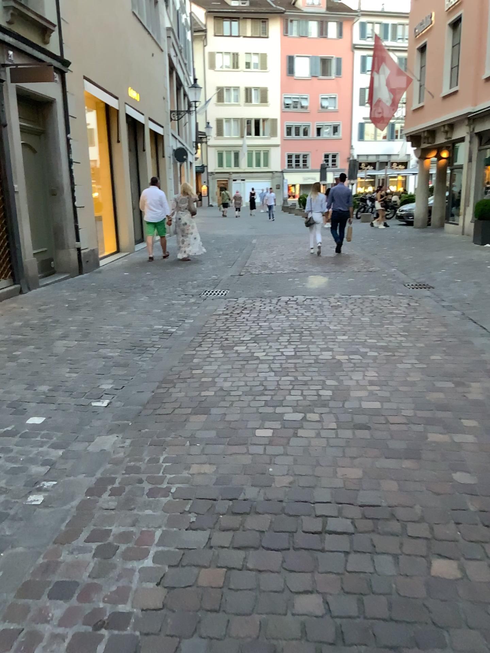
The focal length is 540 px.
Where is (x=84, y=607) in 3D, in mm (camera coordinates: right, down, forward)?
(-522, 942, 1779)

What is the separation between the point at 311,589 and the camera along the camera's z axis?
180cm

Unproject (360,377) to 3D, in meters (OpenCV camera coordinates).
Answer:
(0.82, 0.41, 3.86)

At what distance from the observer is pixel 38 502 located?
242 cm

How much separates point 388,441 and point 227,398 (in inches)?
44.5

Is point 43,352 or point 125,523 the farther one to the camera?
point 43,352

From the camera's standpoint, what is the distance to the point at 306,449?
2805 mm

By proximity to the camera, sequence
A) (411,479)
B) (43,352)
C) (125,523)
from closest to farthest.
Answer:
1. (125,523)
2. (411,479)
3. (43,352)

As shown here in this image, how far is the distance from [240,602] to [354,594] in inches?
14.7

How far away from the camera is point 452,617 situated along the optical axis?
1.68m

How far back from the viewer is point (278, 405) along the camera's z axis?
341 centimetres

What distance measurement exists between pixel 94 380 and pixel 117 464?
137cm

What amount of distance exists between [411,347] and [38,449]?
9.93ft

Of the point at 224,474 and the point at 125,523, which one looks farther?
the point at 224,474

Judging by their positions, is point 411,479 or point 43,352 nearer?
point 411,479

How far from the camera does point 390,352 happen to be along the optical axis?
14.5 feet

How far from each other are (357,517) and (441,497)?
42 centimetres

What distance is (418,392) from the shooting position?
3.55m

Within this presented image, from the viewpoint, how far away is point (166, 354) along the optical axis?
4562mm

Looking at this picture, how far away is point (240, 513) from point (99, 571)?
0.59 m

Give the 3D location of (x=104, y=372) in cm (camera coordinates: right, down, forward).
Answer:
(-106, 40, 414)

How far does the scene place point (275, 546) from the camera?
2033 mm

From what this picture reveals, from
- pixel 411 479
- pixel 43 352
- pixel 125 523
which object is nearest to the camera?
pixel 125 523
